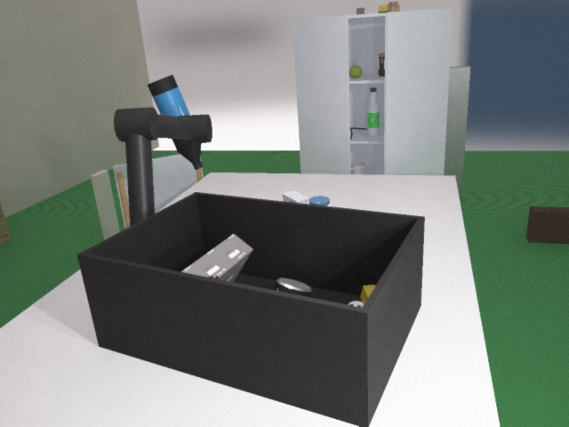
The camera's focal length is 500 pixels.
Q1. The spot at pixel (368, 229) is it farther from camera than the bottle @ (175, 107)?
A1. no

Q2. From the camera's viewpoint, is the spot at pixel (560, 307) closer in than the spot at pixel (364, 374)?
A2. no

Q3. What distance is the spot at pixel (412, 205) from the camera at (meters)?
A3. 1.7 meters

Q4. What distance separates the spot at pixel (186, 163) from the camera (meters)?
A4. 2.5 meters

